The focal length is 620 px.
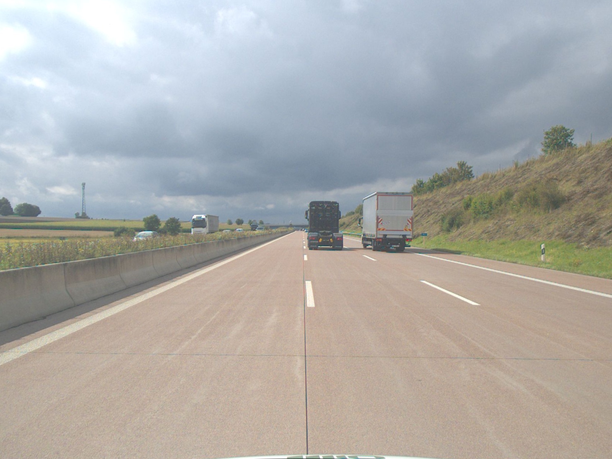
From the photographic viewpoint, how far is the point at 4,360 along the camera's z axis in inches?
277

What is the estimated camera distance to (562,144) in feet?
256

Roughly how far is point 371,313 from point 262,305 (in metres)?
2.20

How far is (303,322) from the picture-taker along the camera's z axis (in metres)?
9.92

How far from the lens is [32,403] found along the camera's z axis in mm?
5389

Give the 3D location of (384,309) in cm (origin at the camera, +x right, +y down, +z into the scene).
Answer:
(149, 146, 1183)

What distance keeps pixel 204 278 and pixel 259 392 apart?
1292 cm

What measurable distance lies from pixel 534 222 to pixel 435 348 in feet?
136

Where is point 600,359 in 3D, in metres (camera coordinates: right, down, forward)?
(3.57, 1.50, 7.51)

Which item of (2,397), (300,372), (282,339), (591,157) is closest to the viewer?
(2,397)

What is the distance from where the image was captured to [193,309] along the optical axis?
11565 mm

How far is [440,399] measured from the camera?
5661 millimetres

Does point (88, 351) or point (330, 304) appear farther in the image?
point (330, 304)

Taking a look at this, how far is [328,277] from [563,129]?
68.1m

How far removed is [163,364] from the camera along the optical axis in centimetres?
694

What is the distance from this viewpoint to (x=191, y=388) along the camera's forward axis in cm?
601

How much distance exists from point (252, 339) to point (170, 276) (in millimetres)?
11396

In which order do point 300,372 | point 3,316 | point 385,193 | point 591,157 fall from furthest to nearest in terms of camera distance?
point 591,157 → point 385,193 → point 3,316 → point 300,372

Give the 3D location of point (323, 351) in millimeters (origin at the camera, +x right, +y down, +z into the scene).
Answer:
(224, 1458, 7763)

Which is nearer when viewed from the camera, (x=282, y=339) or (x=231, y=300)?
(x=282, y=339)

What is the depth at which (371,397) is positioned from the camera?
5649mm

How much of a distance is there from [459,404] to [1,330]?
6713mm

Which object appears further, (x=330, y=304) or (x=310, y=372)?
(x=330, y=304)
